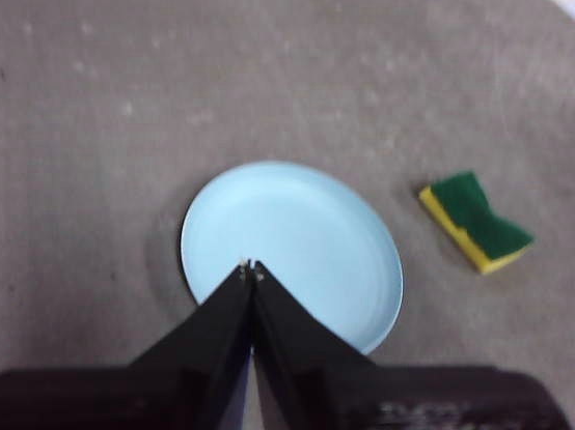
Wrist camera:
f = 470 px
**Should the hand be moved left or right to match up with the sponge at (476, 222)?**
right

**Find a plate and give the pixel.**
(292, 253)

